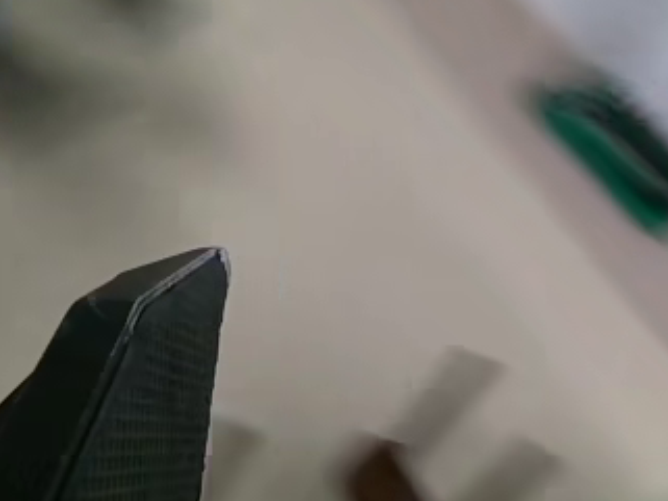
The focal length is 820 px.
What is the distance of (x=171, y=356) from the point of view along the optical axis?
8.4cm

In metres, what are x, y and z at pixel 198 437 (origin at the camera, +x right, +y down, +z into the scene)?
(-0.015, 0.020, 0.092)

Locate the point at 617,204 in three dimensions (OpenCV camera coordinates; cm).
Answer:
(21.7, -3.5, 61.3)

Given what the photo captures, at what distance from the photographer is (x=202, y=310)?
0.316 ft

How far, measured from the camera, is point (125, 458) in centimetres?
7.1

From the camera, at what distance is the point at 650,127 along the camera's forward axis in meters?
0.674

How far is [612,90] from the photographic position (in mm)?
696

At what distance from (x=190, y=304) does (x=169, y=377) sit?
1.1cm

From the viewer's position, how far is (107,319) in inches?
3.00

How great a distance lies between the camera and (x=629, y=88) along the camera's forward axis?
2.335ft

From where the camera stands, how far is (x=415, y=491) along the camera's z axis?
0.335 meters

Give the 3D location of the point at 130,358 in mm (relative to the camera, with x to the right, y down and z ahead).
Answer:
(-18, 9, 73)

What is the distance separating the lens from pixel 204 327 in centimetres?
9.7
